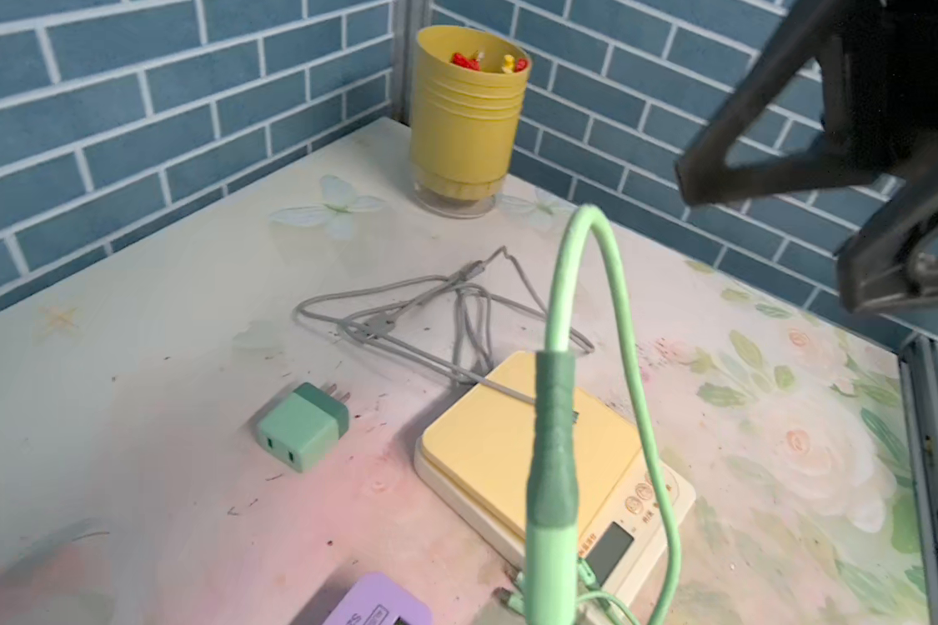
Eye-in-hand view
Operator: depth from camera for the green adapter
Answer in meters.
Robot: Estimated at 0.373 m.
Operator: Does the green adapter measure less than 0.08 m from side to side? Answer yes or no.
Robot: Yes.
